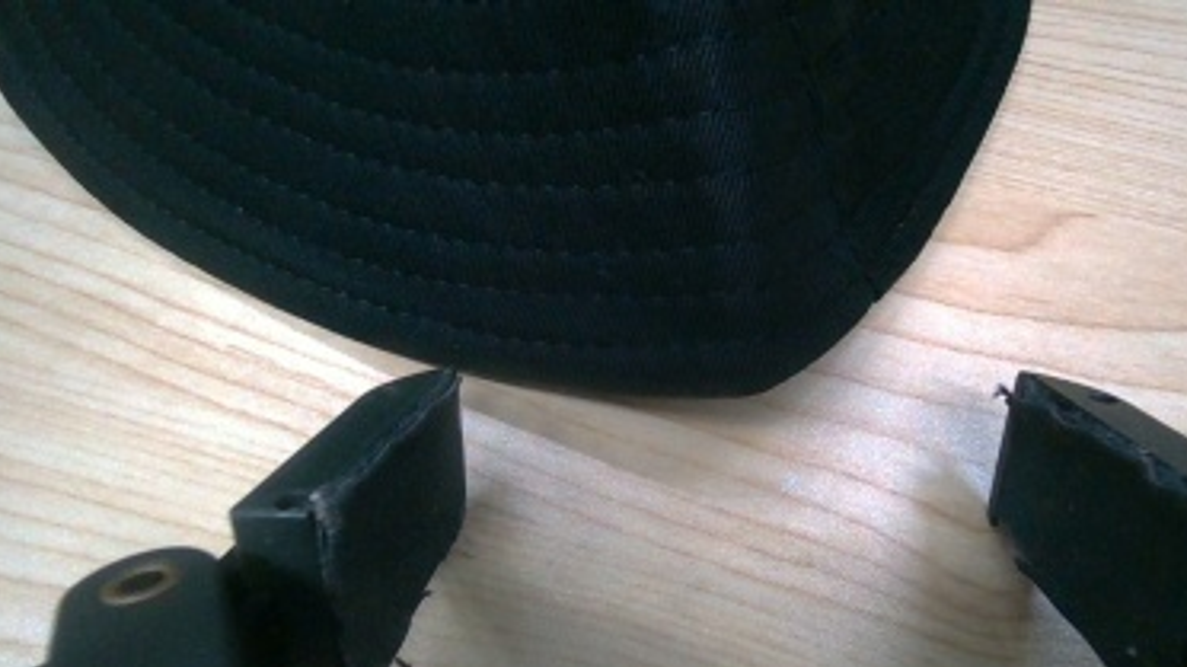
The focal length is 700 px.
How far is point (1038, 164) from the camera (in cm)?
13.6
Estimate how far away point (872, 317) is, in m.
0.119
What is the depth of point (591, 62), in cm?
8.7
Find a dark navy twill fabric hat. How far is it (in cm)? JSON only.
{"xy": [601, 196], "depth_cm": 9.4}
